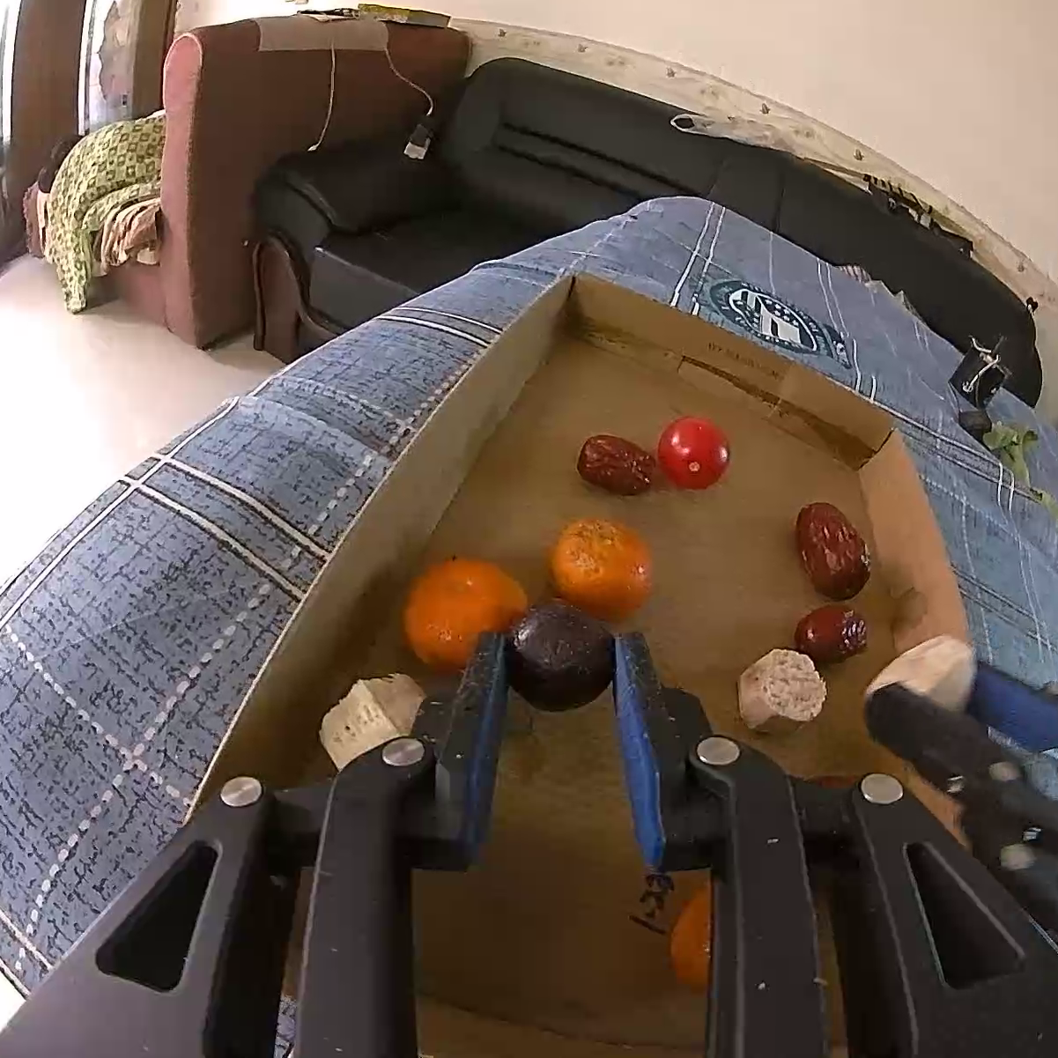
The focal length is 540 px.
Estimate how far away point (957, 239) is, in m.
1.054
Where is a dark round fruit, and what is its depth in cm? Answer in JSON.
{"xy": [561, 650], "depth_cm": 11.3}
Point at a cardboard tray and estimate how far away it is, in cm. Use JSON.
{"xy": [551, 936], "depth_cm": 9.8}
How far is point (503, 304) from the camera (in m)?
0.279
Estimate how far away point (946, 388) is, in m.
0.470
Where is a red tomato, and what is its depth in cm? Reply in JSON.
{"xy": [693, 451], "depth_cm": 20.5}
